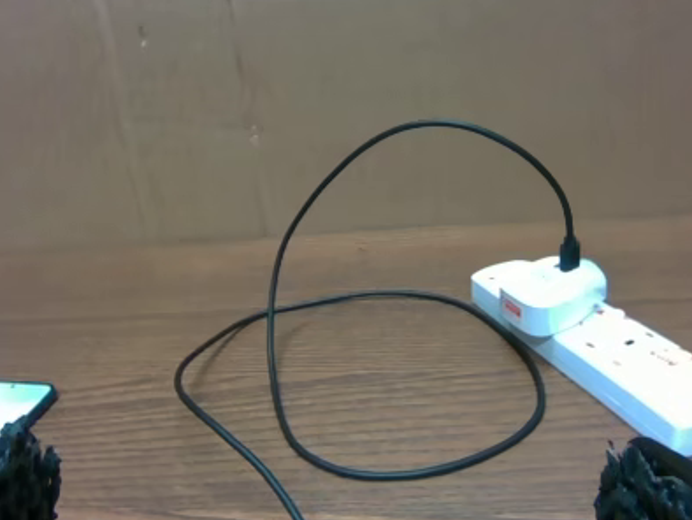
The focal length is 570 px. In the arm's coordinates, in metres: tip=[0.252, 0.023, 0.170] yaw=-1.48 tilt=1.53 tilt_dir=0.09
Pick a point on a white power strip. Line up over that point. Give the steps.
White power strip: at (673, 396)
Going straight down, the gripper lands: below the picture
Error right in the picture ≈ 0.169 m
Error up in the picture ≈ 0.182 m
Picture right, in the arm's axes = (cos(yaw), sin(yaw)) = (cos(-1.48), sin(-1.48)) = (0.091, -0.996)
Picture up, in the arm's axes = (-sin(yaw), cos(yaw)) = (0.996, 0.091)
Move = error right × picture right + error up × picture up = 0.169 × (0.091, -0.996) + 0.182 × (0.996, 0.091) = (0.197, -0.152) m
Goal = tip + move = (0.252, 0.023) + (0.197, -0.152) = (0.449, -0.129) m
Length of the move = √(0.197² + (-0.152)²) = 0.249 m
Lined up before moving (within 0.02 m)? 0.249 ≥ 0.02, so no
